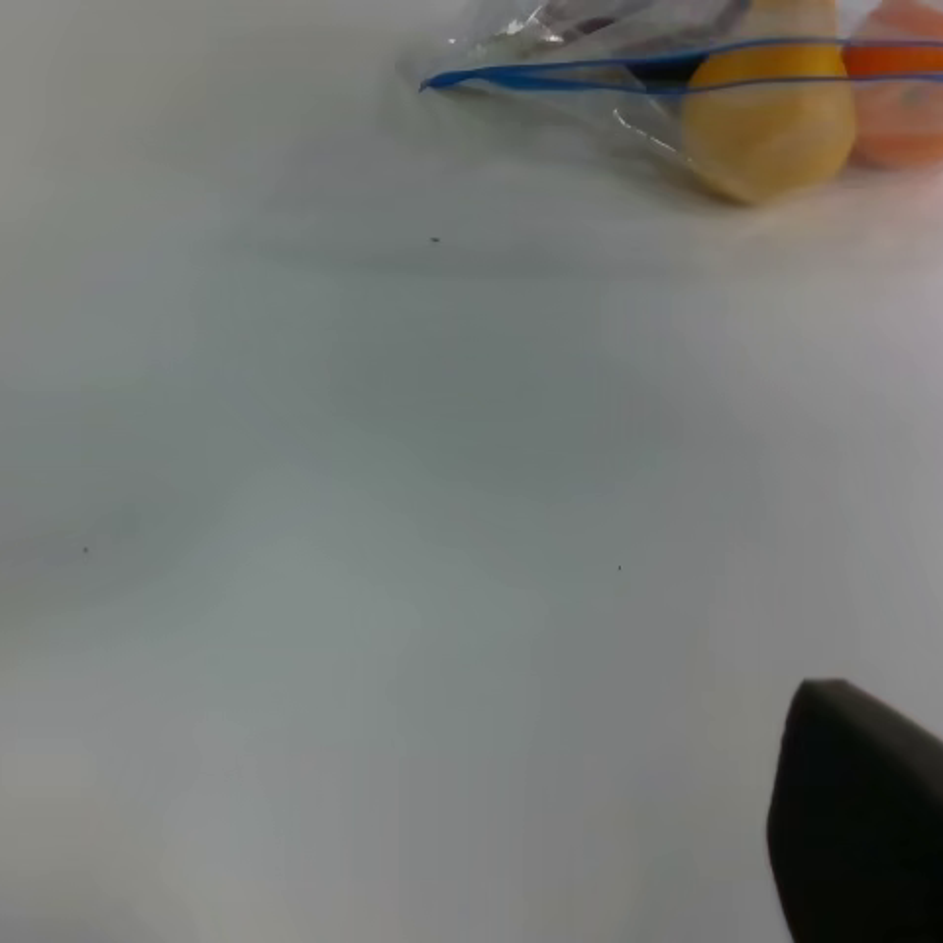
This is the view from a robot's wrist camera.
Pretend the robot grabs the bag at (761, 97) and brings it to the orange fruit at (906, 118). Does the gripper carry it left or right in the frame? Answer: Right
Would you say the claw sits to the right of the yellow pear at (761, 142)? Answer: No
Advancing 30 cm: do the gripper fingertips stop short of the yellow pear at (761, 142)? Answer: Yes
I need the gripper to get closer to the bag at (761, 97). In the image, should it go down or up? Answer: Up
